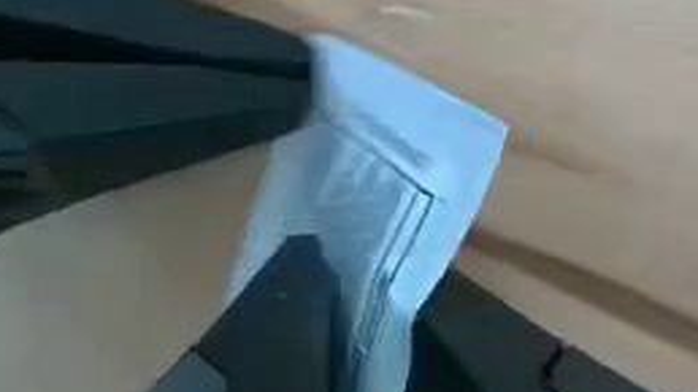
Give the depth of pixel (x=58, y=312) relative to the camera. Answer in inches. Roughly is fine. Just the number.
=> 6
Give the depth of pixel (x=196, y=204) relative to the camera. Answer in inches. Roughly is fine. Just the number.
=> 5
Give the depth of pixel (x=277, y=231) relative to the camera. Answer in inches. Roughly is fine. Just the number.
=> 5
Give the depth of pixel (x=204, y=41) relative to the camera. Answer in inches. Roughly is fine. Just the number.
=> 5
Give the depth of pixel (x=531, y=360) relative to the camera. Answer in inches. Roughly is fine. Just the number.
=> 3
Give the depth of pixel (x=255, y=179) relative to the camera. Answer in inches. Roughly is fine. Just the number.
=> 5
